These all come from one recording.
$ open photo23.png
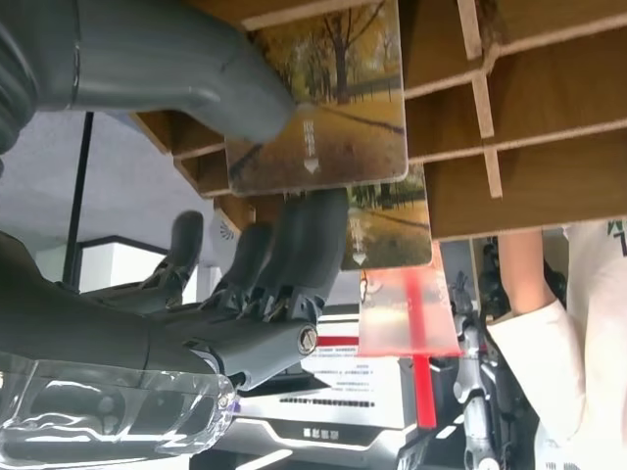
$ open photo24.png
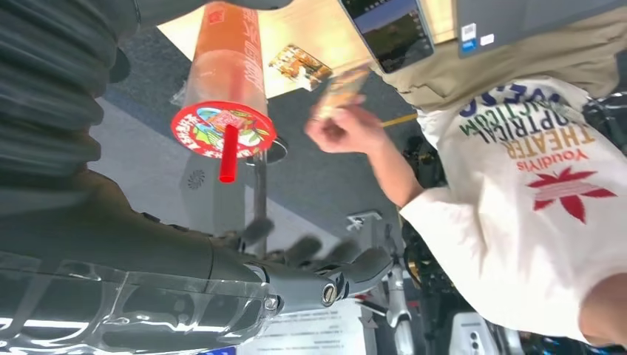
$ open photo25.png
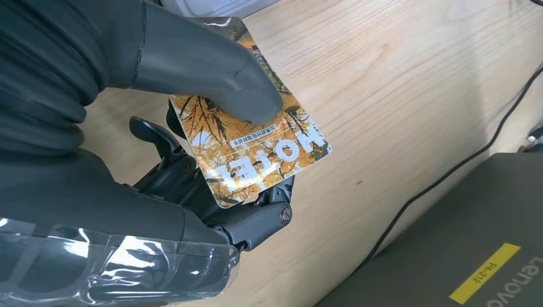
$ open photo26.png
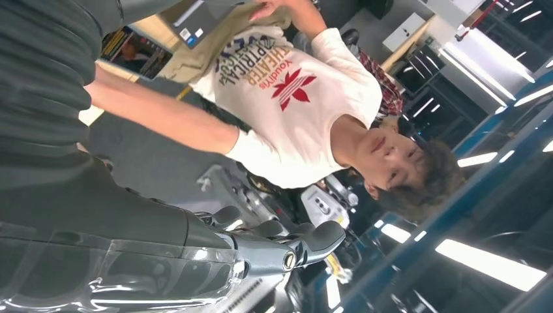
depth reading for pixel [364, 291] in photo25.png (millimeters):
289
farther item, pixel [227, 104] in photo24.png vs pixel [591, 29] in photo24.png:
pixel [591, 29] in photo24.png
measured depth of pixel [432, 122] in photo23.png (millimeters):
132
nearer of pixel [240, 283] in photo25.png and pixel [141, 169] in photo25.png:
pixel [141, 169] in photo25.png
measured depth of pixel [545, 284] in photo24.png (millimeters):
506
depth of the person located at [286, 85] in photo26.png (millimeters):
794
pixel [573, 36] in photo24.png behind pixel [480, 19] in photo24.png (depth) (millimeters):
205
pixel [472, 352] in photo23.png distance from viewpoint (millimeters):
1780
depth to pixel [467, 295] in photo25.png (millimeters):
234
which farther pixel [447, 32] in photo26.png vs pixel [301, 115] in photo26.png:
pixel [447, 32] in photo26.png
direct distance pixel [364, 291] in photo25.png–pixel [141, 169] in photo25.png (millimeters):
251
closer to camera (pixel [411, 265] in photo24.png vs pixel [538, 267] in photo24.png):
pixel [538, 267] in photo24.png
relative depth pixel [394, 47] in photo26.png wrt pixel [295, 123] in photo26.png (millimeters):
1631
